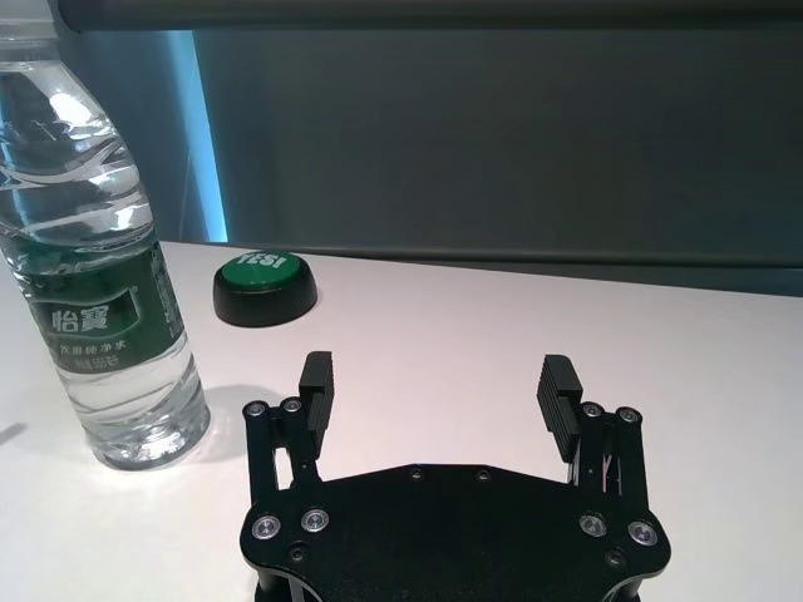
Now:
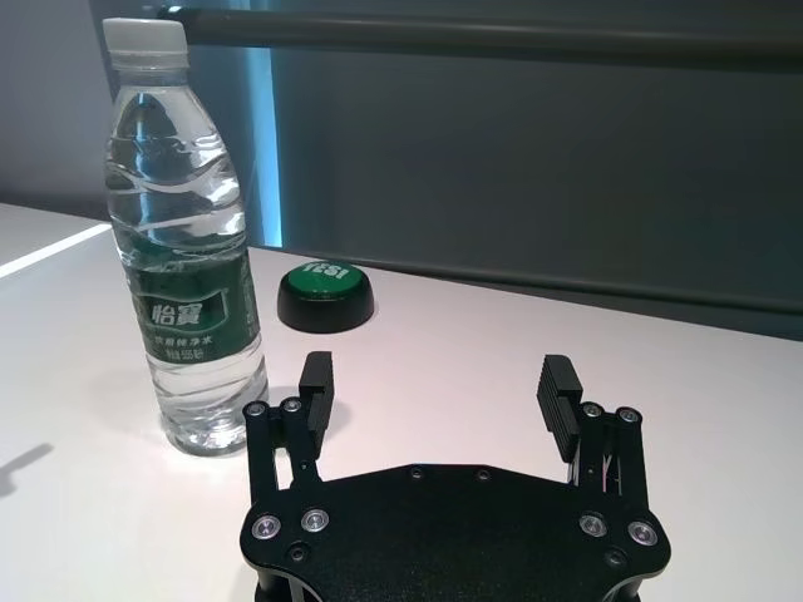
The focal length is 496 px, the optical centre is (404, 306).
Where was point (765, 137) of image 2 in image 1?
[698, 95]
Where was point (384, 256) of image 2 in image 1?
[336, 243]
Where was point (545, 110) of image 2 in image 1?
[483, 81]
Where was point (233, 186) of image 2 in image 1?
[131, 174]
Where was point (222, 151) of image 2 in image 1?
[111, 134]
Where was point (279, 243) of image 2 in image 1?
[224, 239]
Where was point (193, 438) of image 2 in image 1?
[124, 452]
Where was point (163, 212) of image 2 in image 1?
[47, 209]
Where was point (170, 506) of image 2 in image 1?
[99, 528]
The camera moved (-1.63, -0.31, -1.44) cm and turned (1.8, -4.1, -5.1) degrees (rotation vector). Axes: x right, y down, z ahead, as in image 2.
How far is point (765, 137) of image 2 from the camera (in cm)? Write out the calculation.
Match in image 1: (698, 95)
Lens distortion: small
With the camera's turn undone = (698, 95) rotated by (-1.8, 4.1, 5.1) degrees = (762, 133)
Parallax in y = 133 - 137 = -4 px, too small to triangulate
Depth ≈ 81.8 cm
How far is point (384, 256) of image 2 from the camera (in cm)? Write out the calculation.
Match in image 1: (336, 243)
Lens distortion: small
With the camera's turn undone = (336, 243) rotated by (-1.8, 4.1, 5.1) degrees = (377, 255)
Parallax in x = 377 - 384 = -7 px, too small to triangulate
Depth ≈ 107.0 cm
